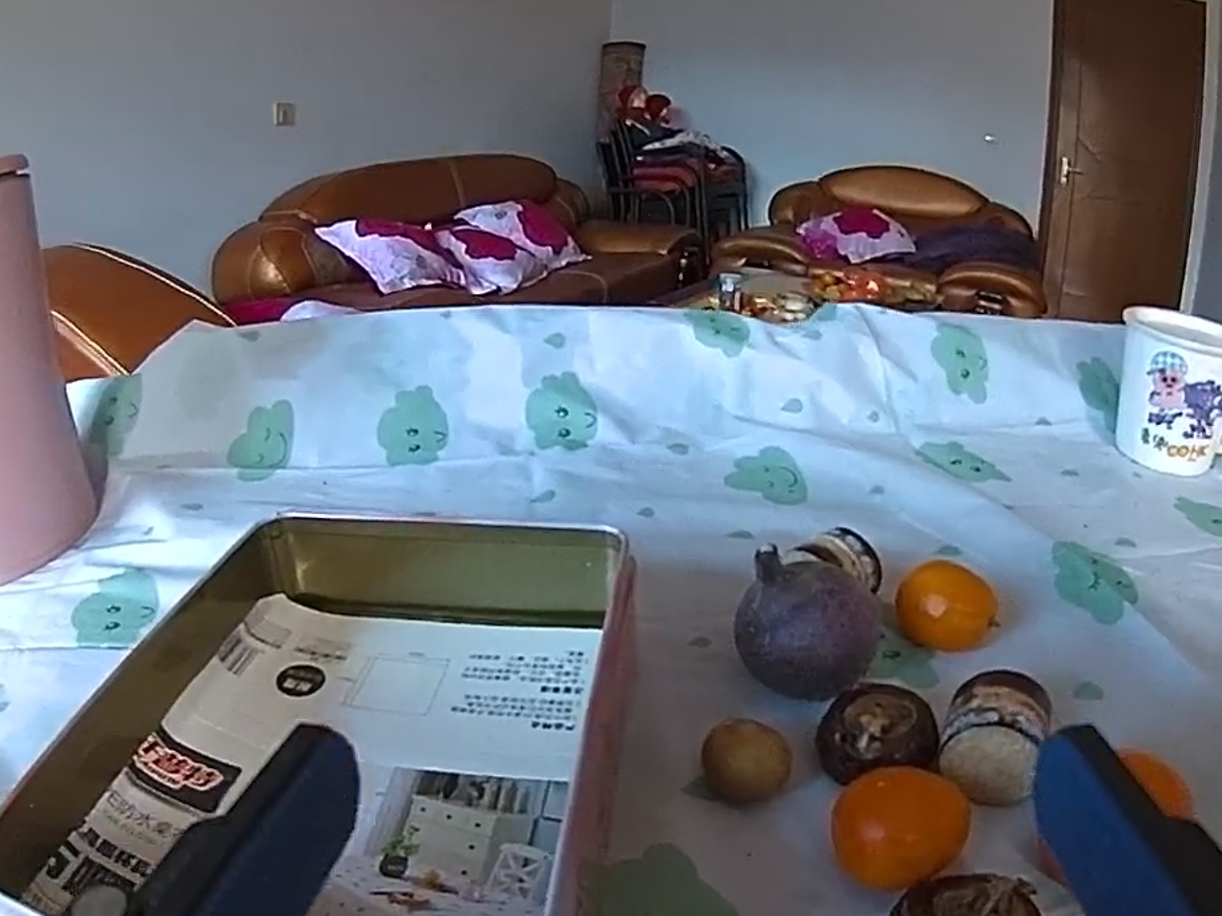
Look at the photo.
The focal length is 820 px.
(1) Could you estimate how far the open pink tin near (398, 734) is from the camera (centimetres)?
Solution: 24.9 cm
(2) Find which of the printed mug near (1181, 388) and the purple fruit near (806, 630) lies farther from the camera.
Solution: The printed mug
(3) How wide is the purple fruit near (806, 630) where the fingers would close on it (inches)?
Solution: 1.9 in
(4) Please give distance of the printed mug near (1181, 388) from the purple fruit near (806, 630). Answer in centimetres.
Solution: 36.0 cm
